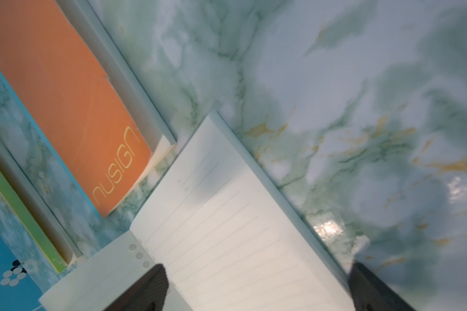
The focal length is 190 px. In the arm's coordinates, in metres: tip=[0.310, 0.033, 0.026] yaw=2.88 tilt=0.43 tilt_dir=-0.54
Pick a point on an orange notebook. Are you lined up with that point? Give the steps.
Orange notebook: at (52, 71)
Spot straight below the gripper: (265, 247)
Gap right in the picture ≈ -0.166 m
Gap up in the picture ≈ 0.093 m
Picture right, in the arm's axes = (cos(yaw), sin(yaw)) = (cos(2.88), sin(2.88)) = (-0.966, 0.259)
Picture up, in the arm's axes = (-sin(yaw), cos(yaw)) = (-0.259, -0.966)
Move = gap right * picture right + gap up * picture up = -0.166 * (-0.966, 0.259) + 0.093 * (-0.259, -0.966) = (0.136, -0.133) m
New position = tip + move = (0.310, 0.033) + (0.136, -0.133) = (0.446, -0.100) m
Length of the move = sqrt(0.136^2 + (-0.133)^2) = 0.190 m
Lined up (within 0.02 m)? 0.190 >= 0.02, so no
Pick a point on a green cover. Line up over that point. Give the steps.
Green cover: at (39, 236)
Spot straight below the gripper: (265, 247)
Gap right in the picture ≈ -0.345 m
Gap up in the picture ≈ -0.106 m (as if seen from straight overhead; perspective puts the point's pixel above the landing spot)
Picture right, in the arm's axes = (cos(yaw), sin(yaw)) = (cos(2.88), sin(2.88)) = (-0.966, 0.259)
Picture up, in the arm's axes = (-sin(yaw), cos(yaw)) = (-0.259, -0.966)
Move = gap right * picture right + gap up * picture up = -0.345 * (-0.966, 0.259) + (-0.106) * (-0.259, -0.966) = (0.361, 0.013) m
New position = tip + move = (0.310, 0.033) + (0.361, 0.013) = (0.671, 0.046) m
Length of the move = sqrt(0.361^2 + 0.013^2) = 0.361 m
Lined up before the move (within 0.02 m)? 0.361 >= 0.02, so no
